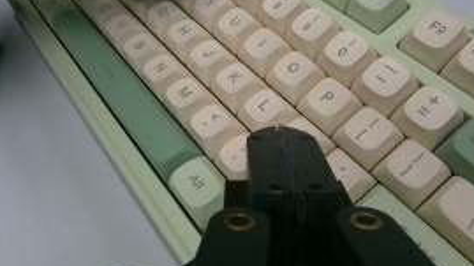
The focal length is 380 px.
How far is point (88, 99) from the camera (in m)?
0.17
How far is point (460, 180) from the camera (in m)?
0.12
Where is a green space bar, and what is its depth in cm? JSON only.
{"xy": [168, 147], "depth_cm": 14.5}
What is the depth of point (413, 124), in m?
0.13
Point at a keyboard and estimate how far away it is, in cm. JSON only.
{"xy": [455, 111], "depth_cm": 12.3}
